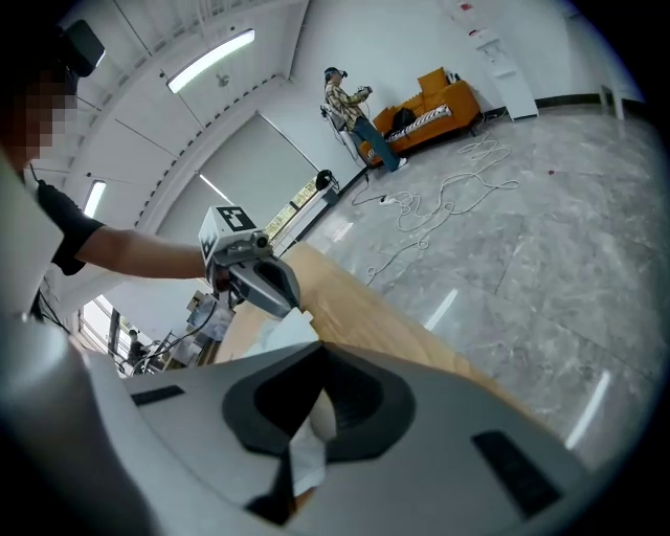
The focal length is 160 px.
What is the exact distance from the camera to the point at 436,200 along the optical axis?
886mm

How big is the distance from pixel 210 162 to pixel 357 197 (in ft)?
9.798

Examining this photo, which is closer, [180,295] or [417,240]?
[417,240]

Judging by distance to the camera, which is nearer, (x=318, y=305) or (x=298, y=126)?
(x=318, y=305)

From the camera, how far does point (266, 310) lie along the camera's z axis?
0.626 ft

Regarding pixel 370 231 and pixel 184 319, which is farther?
pixel 184 319

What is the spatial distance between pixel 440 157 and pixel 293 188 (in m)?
2.691

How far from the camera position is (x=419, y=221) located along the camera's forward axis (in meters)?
0.898

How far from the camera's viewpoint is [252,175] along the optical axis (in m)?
2.748

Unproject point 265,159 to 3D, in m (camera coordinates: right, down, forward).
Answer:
(-1.244, -2.192, 2.722)

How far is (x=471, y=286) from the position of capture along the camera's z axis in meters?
0.453

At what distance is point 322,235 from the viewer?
2316 millimetres

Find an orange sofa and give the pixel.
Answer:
[434, 106]

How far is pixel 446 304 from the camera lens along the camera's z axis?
496 millimetres

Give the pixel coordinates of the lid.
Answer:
(288, 328)

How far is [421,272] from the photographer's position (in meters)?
0.671

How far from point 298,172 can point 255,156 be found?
945 mm

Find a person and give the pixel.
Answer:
(351,106)

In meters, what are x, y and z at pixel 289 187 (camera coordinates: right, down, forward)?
(-0.778, -1.663, 3.046)

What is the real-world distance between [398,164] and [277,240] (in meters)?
2.574
